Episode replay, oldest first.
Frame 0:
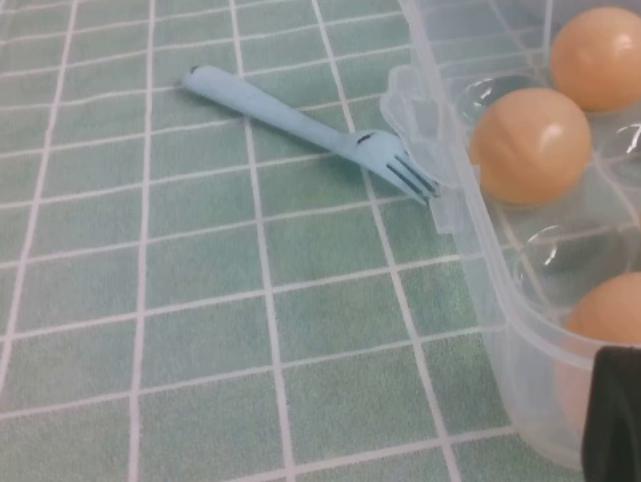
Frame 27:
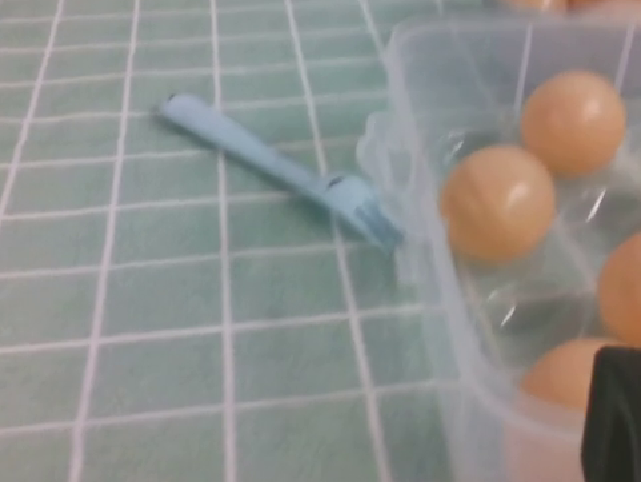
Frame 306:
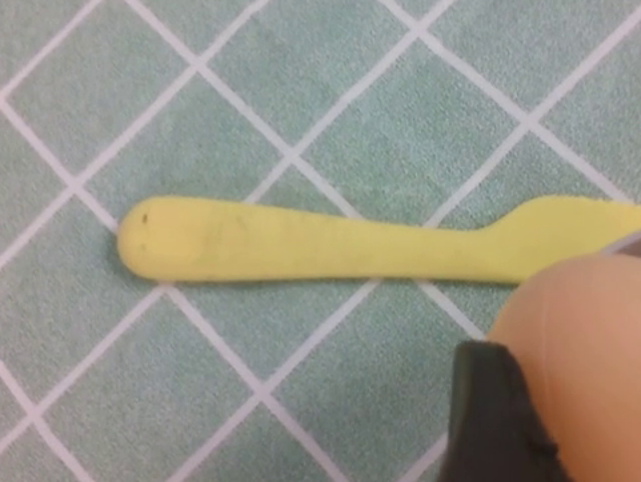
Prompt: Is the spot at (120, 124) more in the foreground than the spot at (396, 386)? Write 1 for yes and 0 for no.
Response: 0

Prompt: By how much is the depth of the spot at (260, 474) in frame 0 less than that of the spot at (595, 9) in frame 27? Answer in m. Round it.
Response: 0.15

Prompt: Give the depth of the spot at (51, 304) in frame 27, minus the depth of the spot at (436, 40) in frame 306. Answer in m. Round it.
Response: 0.09

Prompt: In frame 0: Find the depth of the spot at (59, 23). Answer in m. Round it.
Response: 0.49

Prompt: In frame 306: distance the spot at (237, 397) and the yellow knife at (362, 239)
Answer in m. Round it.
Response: 0.05

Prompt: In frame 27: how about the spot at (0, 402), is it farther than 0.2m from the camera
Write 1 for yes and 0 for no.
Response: 1

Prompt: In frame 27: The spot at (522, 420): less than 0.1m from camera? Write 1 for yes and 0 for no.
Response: 0

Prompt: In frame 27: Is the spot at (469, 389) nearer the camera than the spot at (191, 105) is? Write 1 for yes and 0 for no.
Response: 1

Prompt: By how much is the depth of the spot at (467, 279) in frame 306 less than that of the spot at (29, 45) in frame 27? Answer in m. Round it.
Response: 0.29

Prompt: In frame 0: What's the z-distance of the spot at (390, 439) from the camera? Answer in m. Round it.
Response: 0.25

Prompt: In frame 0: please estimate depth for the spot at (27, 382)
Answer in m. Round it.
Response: 0.29

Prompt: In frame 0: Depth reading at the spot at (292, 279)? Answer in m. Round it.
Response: 0.31

